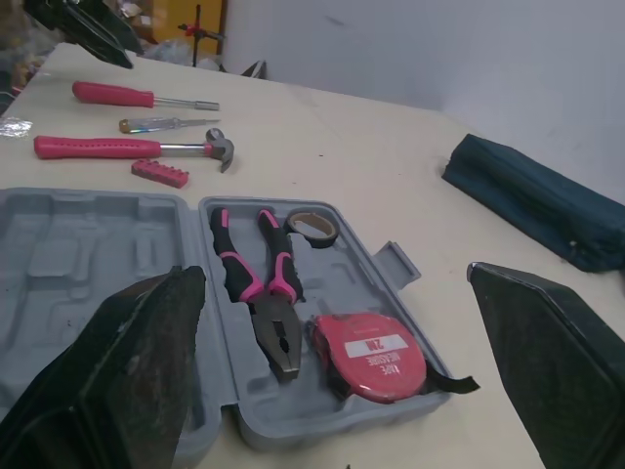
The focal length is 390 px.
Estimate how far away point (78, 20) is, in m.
0.381
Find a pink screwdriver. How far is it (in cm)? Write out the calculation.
Location: (94, 93)
Edge pixels: (73, 91), (218, 105)
Apparent size = √((218 − 73)² + (105 − 91)²) = 146 px
Physical size ≈ 17.1 cm
Distance = focal length × physical size ÷ apparent size = 390 × 17.1 ÷ 146 = 45.7 cm
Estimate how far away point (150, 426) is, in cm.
6.5
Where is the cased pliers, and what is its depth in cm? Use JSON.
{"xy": [276, 324], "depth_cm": 21.9}
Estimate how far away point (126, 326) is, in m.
0.063
